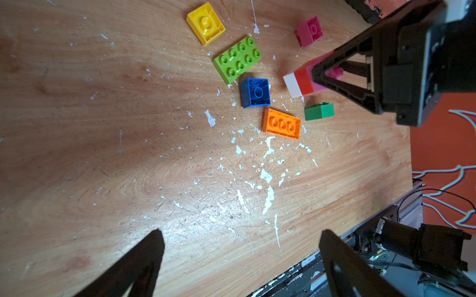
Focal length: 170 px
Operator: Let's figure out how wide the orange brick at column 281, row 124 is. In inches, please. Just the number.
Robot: 1.3
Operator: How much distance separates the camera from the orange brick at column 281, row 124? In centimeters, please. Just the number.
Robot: 24.7
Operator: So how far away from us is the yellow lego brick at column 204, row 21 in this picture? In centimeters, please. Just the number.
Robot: 19.2
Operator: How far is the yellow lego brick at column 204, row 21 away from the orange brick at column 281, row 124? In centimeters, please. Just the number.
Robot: 15.7
